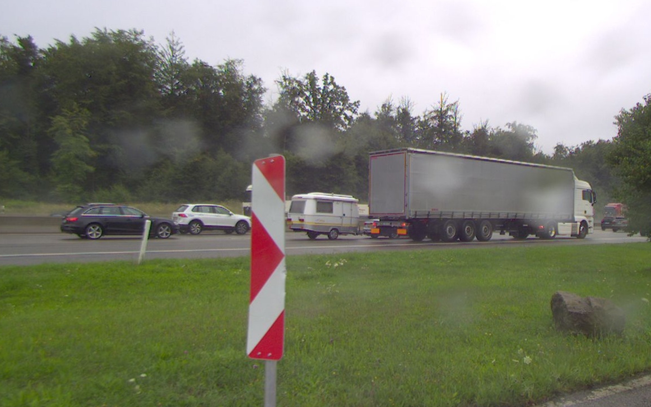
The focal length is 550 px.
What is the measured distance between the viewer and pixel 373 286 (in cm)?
964

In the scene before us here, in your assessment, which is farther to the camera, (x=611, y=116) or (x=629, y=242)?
(x=629, y=242)

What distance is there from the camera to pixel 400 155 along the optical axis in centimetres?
2335

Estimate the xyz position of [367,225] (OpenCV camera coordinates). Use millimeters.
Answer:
(1894, 913, 23979)

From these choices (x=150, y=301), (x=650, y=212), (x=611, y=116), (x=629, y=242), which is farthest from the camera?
(x=629, y=242)

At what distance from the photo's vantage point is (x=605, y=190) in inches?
581

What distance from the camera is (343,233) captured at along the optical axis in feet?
81.8

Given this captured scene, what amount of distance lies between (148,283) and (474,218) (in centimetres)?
1911

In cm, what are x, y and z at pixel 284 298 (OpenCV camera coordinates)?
(-59, 138, 841)

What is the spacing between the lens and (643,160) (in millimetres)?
12385

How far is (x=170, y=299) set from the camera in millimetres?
8596

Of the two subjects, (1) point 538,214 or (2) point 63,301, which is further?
(1) point 538,214

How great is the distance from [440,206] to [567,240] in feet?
18.9

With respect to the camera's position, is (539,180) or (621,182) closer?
(621,182)

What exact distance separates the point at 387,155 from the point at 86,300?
15.6 meters

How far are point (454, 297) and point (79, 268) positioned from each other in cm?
735

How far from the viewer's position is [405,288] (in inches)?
361

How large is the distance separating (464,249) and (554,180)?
1535 cm

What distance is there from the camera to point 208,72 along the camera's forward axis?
9.21ft

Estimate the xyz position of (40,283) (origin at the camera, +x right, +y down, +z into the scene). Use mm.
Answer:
(-4872, 1331, 10212)

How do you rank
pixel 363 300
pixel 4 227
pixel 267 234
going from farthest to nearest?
pixel 4 227 → pixel 363 300 → pixel 267 234

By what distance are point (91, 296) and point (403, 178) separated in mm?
16087

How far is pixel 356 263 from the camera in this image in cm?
1372
